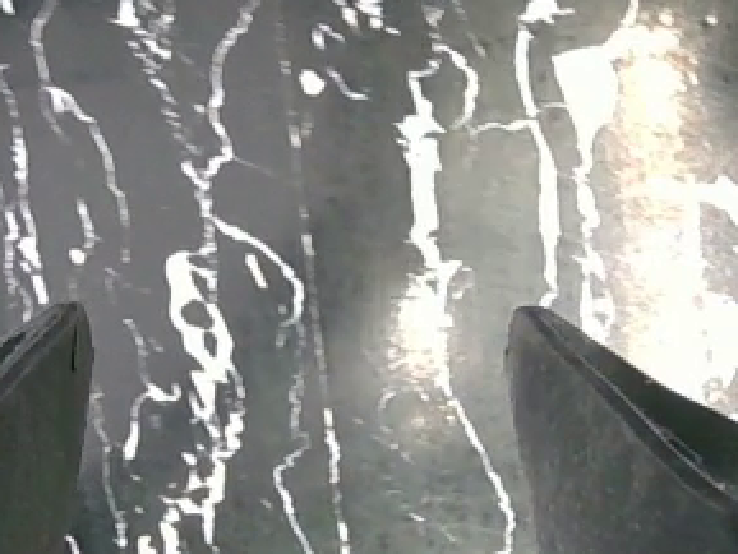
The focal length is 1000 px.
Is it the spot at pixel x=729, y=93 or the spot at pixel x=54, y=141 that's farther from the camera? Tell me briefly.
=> Farther: the spot at pixel x=54, y=141
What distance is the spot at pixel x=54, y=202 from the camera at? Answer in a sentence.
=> I'd say 36.0cm.
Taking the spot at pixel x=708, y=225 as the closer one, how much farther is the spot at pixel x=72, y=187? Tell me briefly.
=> Roughly 13.4cm.
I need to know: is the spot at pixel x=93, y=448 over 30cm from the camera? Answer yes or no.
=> Yes
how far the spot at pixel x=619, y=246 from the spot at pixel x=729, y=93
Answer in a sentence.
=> The distance is about 4.3cm.
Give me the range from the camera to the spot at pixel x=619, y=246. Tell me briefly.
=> Somewhere near 23.1cm.
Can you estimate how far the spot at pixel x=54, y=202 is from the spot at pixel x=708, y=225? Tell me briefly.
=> Estimated: 23.6cm.
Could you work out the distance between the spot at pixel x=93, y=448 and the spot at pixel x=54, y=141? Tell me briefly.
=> Close to 12.3cm.
